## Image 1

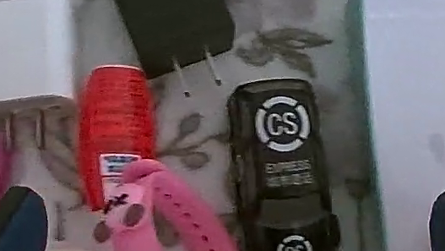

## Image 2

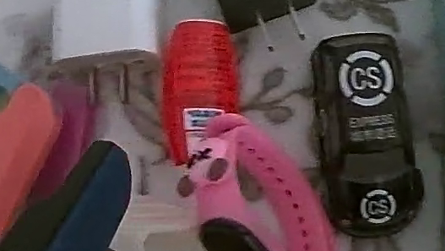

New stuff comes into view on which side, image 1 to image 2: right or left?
Left
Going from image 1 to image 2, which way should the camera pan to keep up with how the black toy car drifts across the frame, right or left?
Right
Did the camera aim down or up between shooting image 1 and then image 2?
Down
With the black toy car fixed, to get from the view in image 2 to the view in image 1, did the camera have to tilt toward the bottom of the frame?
No
